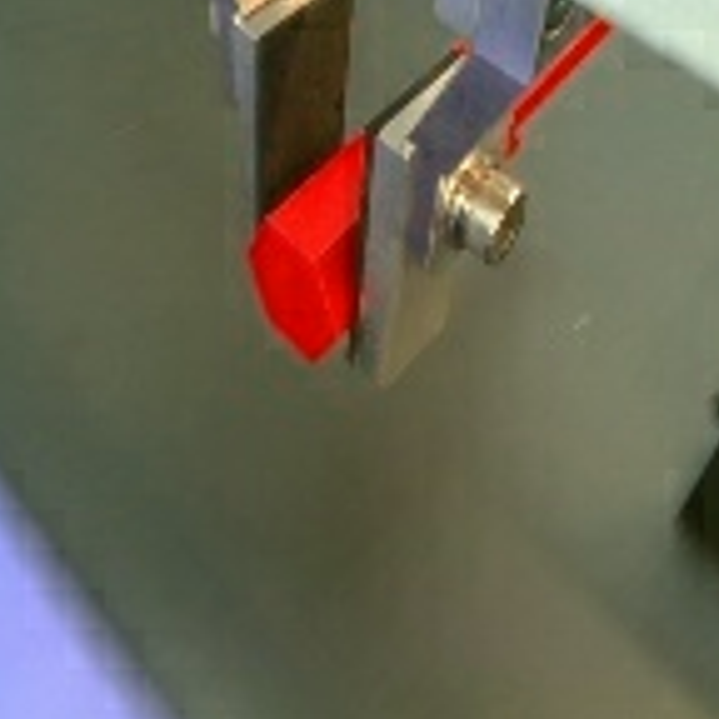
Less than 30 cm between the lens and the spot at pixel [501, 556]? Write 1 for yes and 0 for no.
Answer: 1
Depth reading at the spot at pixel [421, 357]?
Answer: Roughly 21.4 cm.
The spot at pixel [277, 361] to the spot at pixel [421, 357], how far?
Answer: Roughly 3.9 cm.
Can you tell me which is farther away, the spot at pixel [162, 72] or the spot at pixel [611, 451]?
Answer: The spot at pixel [162, 72].
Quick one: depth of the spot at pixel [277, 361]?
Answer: Roughly 21.1 cm.
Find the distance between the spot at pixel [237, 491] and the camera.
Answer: Roughly 19.1 cm.
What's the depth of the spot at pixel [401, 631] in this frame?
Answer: Roughly 17.7 cm.
